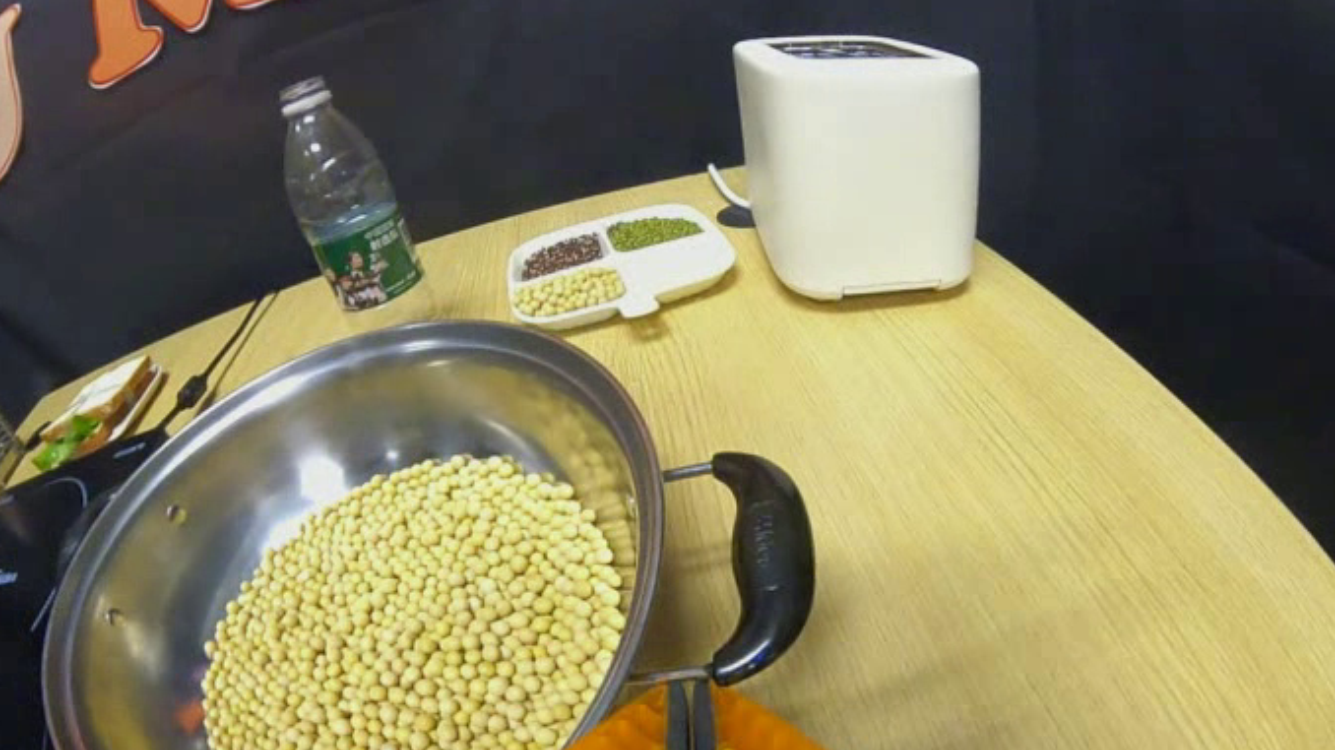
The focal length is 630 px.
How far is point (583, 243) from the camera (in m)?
0.466
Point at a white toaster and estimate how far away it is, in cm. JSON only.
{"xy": [857, 164], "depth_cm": 29.8}
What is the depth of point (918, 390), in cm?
29.5
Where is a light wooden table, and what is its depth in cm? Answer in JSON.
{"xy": [1072, 562], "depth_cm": 20.1}
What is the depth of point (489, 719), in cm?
17.8
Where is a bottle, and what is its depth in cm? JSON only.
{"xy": [341, 199], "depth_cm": 30.3}
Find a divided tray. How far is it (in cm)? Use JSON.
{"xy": [621, 264], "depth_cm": 41.5}
